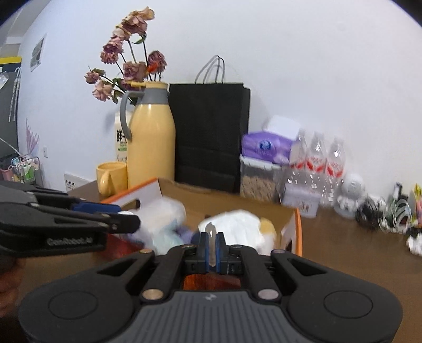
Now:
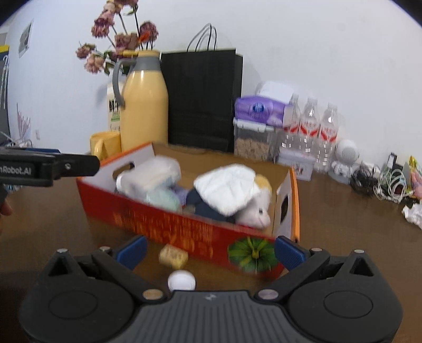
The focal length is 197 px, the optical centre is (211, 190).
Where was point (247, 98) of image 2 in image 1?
[254, 134]
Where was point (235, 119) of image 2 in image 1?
[242, 156]
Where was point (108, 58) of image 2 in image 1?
[117, 86]
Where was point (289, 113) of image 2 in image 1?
[295, 150]
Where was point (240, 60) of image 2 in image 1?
[248, 94]
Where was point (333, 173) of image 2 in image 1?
[338, 208]
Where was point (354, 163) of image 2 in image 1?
[359, 196]
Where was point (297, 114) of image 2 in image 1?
[303, 149]
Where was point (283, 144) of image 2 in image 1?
[289, 181]
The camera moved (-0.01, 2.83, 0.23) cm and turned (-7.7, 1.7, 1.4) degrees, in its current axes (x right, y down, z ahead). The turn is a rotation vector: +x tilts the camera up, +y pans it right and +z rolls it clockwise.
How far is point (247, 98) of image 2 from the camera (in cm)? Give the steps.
Same point in image 1: (254, 134)
Lens distortion: too large to triangulate
Estimated depth ≈ 47.8 cm
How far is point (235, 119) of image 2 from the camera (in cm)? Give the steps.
Same point in image 1: (242, 156)
Lens distortion: small
Corrected for the turn = (242, 156) rotated by (7.7, -1.7, -1.4) degrees = (236, 127)
Parallax in y = 127 − 119 = 8 px, too small to triangulate
Estimated depth ≈ 50.6 cm
